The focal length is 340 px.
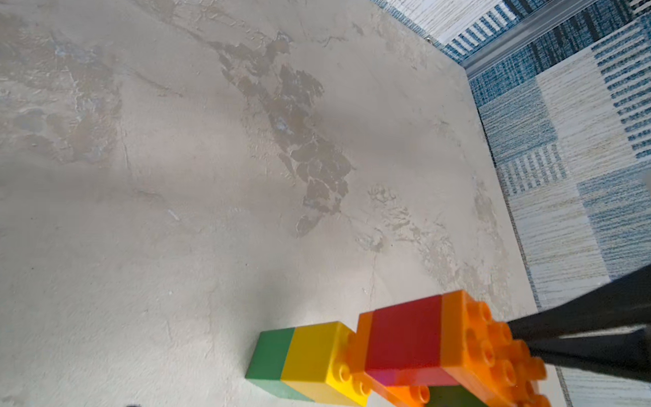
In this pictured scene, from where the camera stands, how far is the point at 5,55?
176mm

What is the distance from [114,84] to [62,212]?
0.089 metres

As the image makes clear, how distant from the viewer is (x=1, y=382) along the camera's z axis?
0.130 meters

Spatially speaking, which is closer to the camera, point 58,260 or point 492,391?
point 492,391

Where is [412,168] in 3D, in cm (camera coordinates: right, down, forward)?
(10.9, -4.1, 45.7)

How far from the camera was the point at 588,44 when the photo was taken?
666 mm

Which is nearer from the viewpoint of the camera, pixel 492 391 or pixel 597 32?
pixel 492 391

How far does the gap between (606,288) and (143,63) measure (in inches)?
11.36

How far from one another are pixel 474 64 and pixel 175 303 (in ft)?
2.549

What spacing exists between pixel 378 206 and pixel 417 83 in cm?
27.1

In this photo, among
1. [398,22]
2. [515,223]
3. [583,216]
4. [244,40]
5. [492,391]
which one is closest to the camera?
[492,391]

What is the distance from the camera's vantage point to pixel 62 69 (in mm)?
194

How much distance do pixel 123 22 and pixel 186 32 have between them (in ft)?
0.158

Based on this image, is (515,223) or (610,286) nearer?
(610,286)

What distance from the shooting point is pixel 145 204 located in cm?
20.1

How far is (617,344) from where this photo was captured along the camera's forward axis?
0.550 ft

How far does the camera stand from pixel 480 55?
2.499 ft

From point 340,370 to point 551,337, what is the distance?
3.84 inches

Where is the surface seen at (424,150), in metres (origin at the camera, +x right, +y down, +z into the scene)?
(0.135, -0.068, 0.500)

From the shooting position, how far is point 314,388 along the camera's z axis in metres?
0.174

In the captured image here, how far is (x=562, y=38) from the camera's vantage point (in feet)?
2.281

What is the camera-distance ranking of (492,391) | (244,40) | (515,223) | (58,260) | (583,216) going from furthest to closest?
(515,223)
(583,216)
(244,40)
(58,260)
(492,391)

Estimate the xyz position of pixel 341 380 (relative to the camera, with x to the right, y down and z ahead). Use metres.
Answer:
(0.007, 0.083, 0.164)
